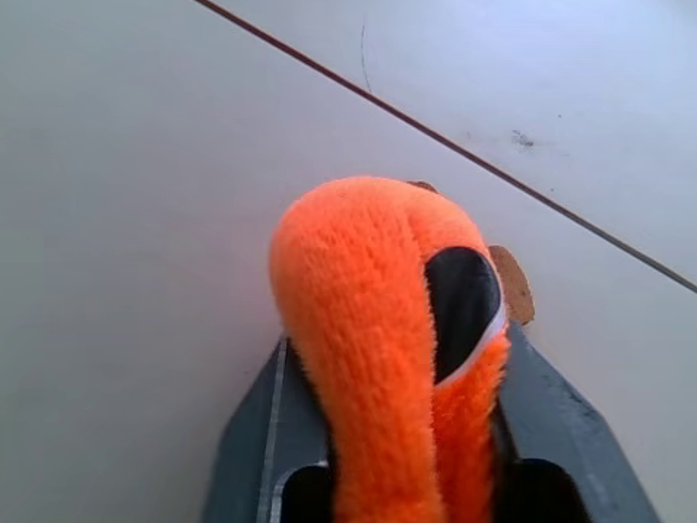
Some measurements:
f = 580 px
Depth check: which is nearer the camera, the surface at (103, 382) or the surface at (46, 29)?
The surface at (103, 382), by the look of it.
Tell me which of the surface at (76, 203) and the surface at (417, 314) is more distant from the lens.
I'd go with the surface at (76, 203).
Is the surface at (344, 211) nearer than 7 inches to the camera or not?
Yep
